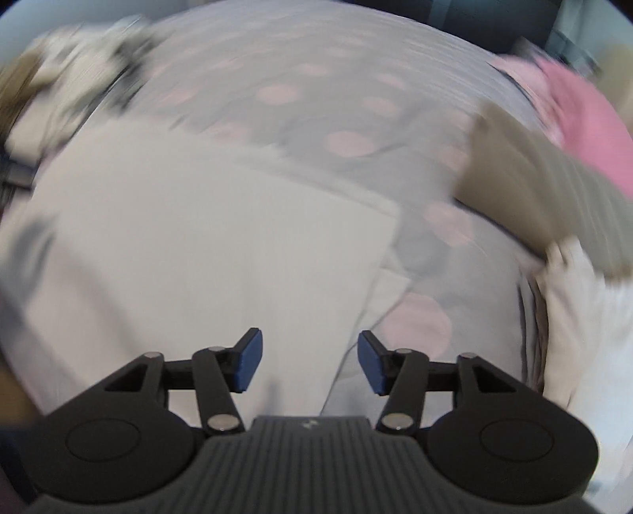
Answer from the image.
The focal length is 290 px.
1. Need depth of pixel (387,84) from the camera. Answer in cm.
Estimated at 53.1cm.
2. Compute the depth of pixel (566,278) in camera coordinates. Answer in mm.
Approximately 233mm.
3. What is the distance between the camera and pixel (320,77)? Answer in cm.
Approximately 52.0cm.
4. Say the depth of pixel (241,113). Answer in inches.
16.7in, roughly.
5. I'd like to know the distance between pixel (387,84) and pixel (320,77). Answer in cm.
It's about 14.4cm.
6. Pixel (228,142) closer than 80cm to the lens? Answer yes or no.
yes
